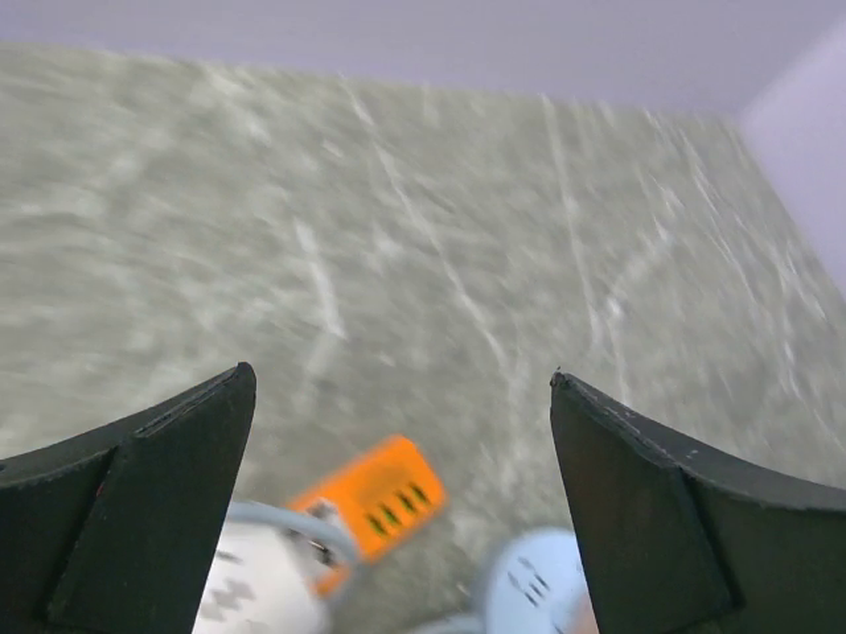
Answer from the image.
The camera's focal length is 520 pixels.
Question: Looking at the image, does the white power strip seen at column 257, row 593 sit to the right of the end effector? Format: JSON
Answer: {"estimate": false}

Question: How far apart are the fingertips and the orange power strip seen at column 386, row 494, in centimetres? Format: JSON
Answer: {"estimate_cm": 17.2}

